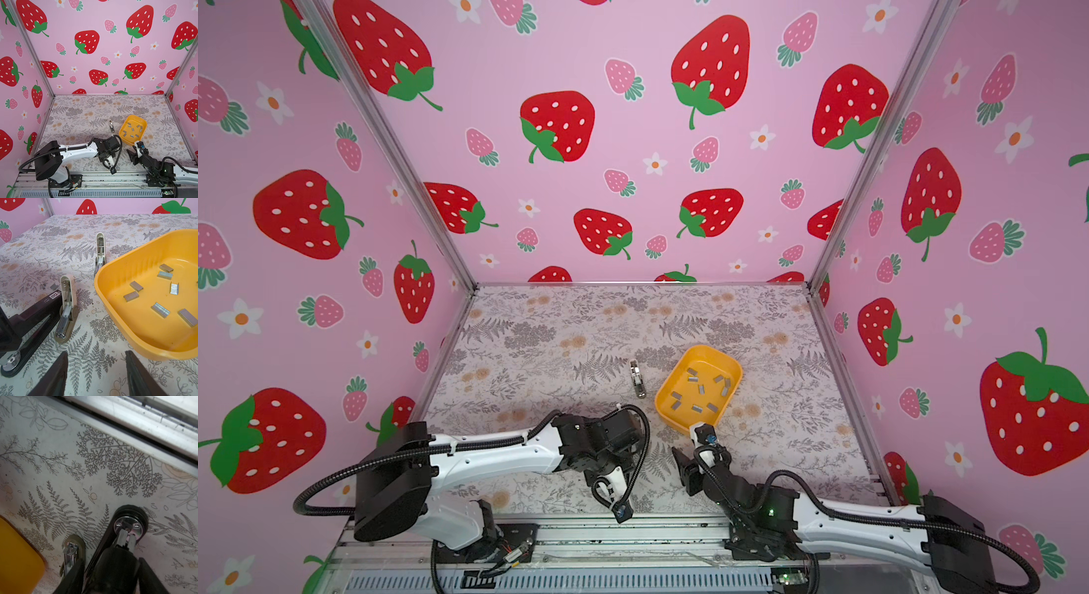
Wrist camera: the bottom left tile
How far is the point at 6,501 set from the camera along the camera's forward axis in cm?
17.9

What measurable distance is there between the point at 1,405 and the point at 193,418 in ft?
0.536

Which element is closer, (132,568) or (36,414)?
(132,568)

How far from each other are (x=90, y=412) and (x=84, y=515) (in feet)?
0.312

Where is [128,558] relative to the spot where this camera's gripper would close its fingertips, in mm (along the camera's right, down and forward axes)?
(8, -18, -25)

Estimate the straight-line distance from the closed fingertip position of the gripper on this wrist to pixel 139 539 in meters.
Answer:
0.036

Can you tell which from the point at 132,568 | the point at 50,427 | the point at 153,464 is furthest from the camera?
the point at 50,427

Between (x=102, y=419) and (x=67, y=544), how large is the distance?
0.139 m

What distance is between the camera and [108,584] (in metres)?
0.059

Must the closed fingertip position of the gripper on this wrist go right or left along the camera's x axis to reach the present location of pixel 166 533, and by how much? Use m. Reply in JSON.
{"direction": "right", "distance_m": 0.059}

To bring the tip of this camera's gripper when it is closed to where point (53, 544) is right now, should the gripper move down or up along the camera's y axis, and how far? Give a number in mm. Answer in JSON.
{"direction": "down", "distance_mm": 20}

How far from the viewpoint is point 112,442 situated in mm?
93

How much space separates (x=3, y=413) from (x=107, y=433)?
10.6 cm

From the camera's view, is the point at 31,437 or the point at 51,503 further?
the point at 51,503

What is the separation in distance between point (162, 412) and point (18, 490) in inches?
7.03

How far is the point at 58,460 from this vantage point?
0.119 m

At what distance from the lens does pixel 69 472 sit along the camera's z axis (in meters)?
0.120

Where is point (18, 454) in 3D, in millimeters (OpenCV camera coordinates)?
(-88, -41, 136)

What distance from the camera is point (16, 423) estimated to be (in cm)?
12.1

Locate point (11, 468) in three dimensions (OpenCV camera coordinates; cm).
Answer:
(-10.3, -2.9, 14.8)

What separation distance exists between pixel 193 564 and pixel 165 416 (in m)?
0.138

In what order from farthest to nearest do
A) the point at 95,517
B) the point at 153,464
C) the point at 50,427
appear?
the point at 95,517 > the point at 50,427 > the point at 153,464

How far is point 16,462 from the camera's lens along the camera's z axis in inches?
5.55

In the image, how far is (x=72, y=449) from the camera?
0.109 m

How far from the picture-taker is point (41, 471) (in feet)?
0.436

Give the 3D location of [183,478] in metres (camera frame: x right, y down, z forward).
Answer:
(0.068, -0.012, 0.082)

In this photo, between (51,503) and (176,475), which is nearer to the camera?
(176,475)
